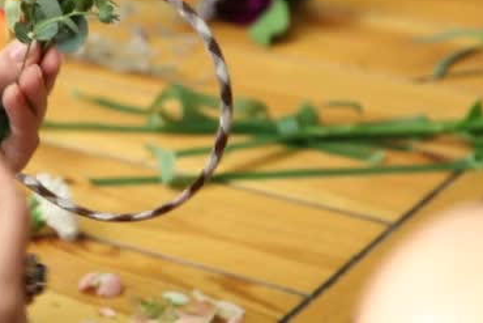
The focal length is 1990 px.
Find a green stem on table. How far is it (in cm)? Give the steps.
Position in the image: (289, 174)
Edges: (93, 182), (471, 166)
Span in the image = √((471 - 93)² + (182 - 166)²) = 378 px
Physical span ≈ 26.4 cm
Distance from the camera = focal length × physical span / span in the image = 1990 × 26.4 / 378 = 139.0 cm
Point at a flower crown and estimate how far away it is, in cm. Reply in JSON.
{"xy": [68, 4], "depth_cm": 105.6}
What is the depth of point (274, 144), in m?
1.446
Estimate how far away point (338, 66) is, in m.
1.621
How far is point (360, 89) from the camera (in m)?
1.566
